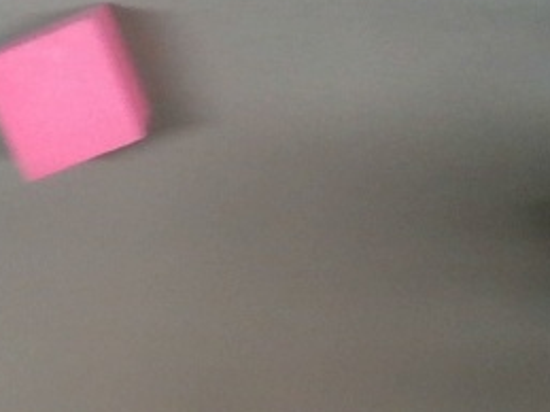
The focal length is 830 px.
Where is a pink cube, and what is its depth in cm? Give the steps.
Location: (64, 92)
Edges: (39, 32), (93, 157)
Size in pixels = √((93 − 39)² + (157 − 32)²) = 136 px
Actual size ≈ 6.0 cm
Depth = focal length × actual size / size in pixels = 830 × 6.0 / 136 = 36.6 cm
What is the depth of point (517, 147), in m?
0.444
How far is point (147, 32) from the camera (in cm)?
42.1
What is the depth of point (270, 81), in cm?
43.1
